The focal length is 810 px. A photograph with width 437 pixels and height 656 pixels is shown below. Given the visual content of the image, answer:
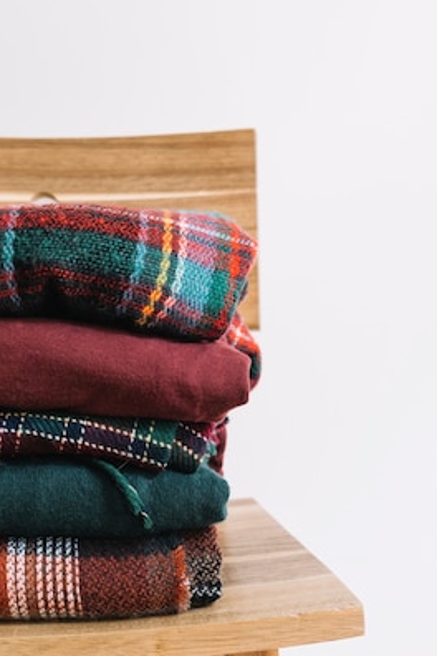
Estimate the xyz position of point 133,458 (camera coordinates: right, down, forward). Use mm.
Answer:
(-44, 67, 417)

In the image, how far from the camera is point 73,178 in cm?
80

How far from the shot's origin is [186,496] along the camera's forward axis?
16.4 inches

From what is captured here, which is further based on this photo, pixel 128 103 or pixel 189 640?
pixel 128 103

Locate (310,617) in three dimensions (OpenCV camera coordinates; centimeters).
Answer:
(4, 14, 38)

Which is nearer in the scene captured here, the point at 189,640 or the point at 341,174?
the point at 189,640

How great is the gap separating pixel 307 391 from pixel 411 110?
35 cm

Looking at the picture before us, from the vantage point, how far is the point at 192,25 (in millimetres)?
986

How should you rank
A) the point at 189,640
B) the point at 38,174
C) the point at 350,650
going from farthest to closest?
1. the point at 350,650
2. the point at 38,174
3. the point at 189,640

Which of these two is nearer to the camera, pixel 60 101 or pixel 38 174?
pixel 38 174

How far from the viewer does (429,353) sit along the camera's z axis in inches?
38.2

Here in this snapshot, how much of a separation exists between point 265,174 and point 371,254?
6.1 inches

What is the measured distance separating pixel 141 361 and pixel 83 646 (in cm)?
14

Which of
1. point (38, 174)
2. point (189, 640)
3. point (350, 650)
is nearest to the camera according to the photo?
point (189, 640)

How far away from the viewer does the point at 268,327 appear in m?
0.97

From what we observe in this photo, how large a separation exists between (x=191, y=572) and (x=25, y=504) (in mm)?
91

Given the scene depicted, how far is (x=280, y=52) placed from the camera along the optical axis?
985 millimetres

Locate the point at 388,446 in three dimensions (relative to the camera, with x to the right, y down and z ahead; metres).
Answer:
(0.20, 0.14, 0.96)

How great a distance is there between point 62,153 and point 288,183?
294mm

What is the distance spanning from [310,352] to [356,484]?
17 centimetres

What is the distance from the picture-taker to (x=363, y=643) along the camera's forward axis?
0.96m

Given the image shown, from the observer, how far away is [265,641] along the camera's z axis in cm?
38

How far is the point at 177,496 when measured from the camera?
416mm
